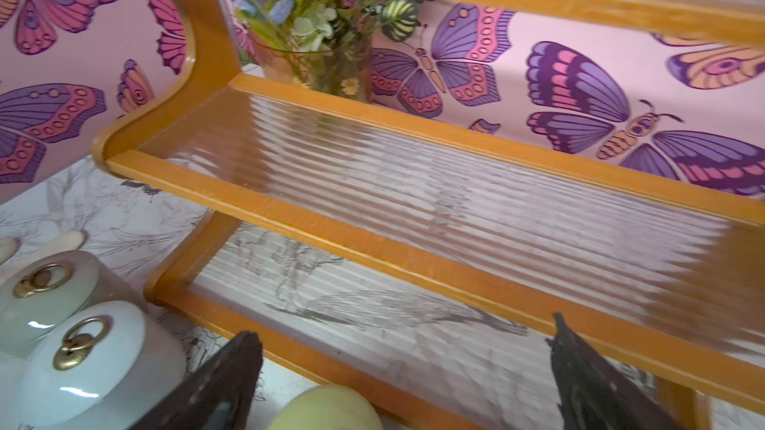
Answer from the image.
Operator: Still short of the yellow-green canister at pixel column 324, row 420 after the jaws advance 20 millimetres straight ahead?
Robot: Yes.
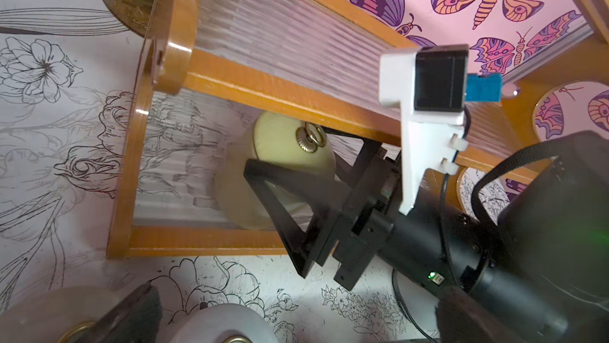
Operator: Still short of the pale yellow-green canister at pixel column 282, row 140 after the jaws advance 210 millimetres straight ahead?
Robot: No.
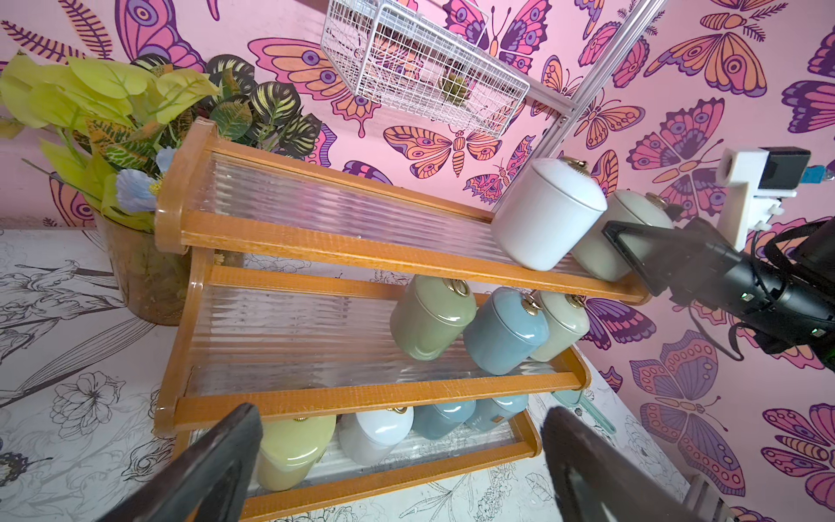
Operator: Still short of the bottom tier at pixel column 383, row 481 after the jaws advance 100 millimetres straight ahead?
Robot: Yes.
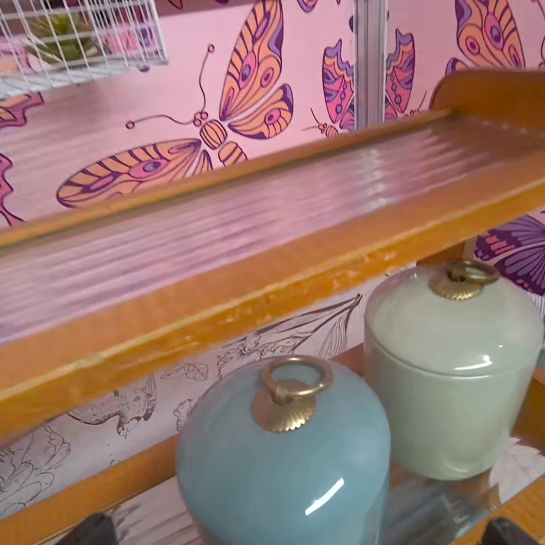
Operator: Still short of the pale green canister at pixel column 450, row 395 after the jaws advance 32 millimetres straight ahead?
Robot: Yes.
